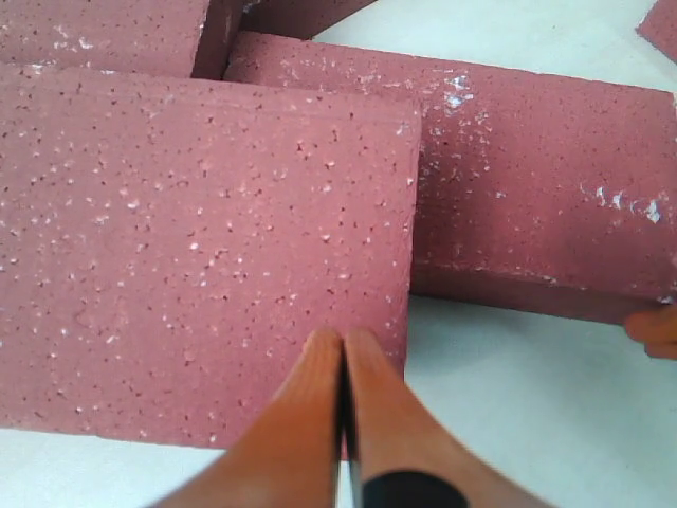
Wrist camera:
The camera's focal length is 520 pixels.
Q1. How should I move — left/right, up/down — so the gripper aims at the large brick at (180, 39)? Answer in inches.
A1. 2.7 left and 2.7 up

Q2. In the direction the fingers point, how far is the large brick at (180, 39) ahead of the jaws? Answer in inches. Digits only.
A2. 5.6

